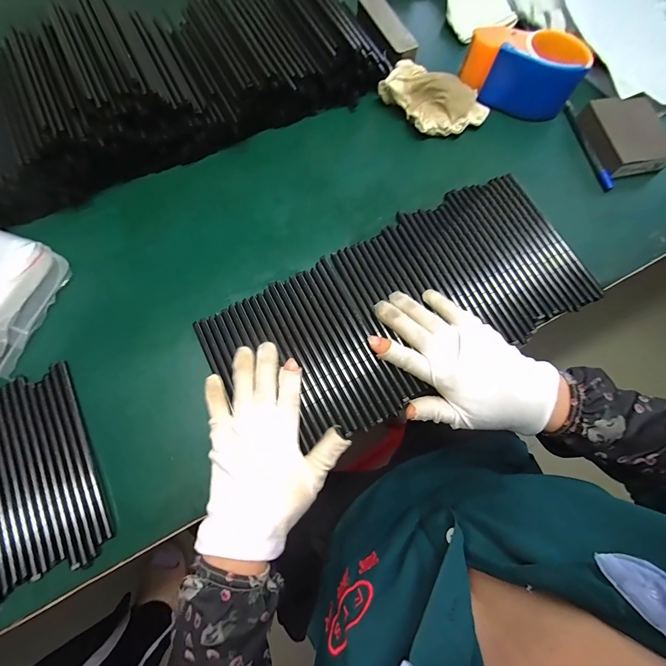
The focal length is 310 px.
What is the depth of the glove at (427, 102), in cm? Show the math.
Edges: (399, 60), (479, 126)
Real span across the line of sight ~ 12.8 cm
Span in pixels = sqrt((479 - 399)**2 + (126 - 60)**2) = 104 px
Distance = focal length * real span / span in pixels = 310 * 12.8 / 104 = 38.2 cm
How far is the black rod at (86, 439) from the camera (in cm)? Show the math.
Edges: (59, 362), (113, 537)
Real span across the line of sight ~ 17.1 cm
Span in pixels = sqrt((113 - 59)**2 + (537 - 362)**2) = 183 px
Distance = focal length * real span / span in pixels = 310 * 17.1 / 183 = 29.0 cm
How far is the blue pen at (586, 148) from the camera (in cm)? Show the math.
Edges: (564, 105), (611, 190)
Real span across the line of sight ~ 11.9 cm
Span in pixels = sqrt((611 - 564)**2 + (190 - 105)**2) = 97 px
Distance = focal length * real span / span in pixels = 310 * 11.9 / 97 = 38.0 cm
